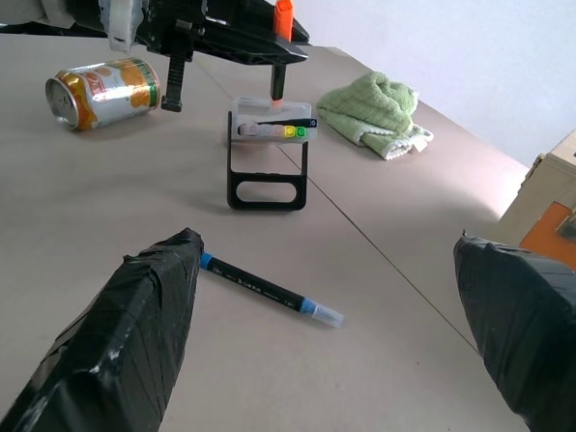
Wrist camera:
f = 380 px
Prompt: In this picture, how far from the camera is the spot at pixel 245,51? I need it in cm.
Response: 26.4cm.

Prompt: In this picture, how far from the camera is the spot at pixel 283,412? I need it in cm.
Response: 21.9cm.

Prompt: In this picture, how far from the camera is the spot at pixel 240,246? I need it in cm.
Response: 31.2cm.

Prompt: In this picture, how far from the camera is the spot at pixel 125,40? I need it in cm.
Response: 23.4cm.

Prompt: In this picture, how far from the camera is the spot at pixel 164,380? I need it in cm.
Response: 7.5cm.

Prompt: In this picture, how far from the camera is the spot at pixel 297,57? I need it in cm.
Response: 27.4cm.

